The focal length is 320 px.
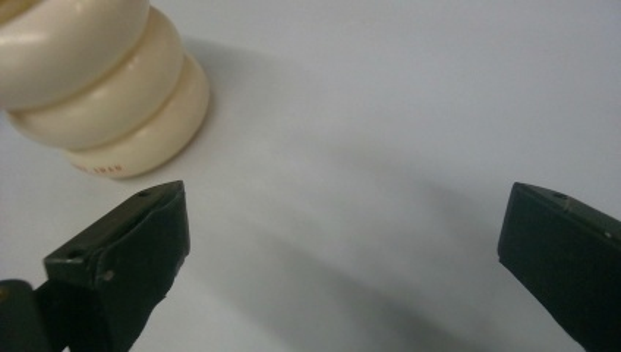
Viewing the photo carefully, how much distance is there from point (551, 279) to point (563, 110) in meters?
0.13

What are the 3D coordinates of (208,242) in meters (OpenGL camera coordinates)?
(-0.054, -0.036, -0.170)

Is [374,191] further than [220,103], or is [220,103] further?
[220,103]

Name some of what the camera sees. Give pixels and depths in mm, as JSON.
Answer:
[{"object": "holder", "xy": [95, 96], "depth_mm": 150}]

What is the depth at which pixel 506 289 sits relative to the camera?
12.9 centimetres

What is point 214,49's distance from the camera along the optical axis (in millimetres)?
258

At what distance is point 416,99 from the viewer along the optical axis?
0.615 feet

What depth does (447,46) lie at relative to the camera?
0.666ft

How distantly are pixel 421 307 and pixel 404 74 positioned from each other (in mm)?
137

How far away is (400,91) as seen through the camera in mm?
193

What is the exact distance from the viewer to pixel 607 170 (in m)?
0.14

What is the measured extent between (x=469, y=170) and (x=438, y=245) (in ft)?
0.14

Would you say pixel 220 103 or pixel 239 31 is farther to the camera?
pixel 239 31

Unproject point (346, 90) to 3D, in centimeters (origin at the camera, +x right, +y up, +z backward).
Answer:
(2.3, 5.5, -20.3)

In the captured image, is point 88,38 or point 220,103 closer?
point 88,38

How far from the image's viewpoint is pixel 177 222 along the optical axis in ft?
0.25

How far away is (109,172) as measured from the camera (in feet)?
0.61

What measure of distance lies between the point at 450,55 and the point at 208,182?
0.555ft
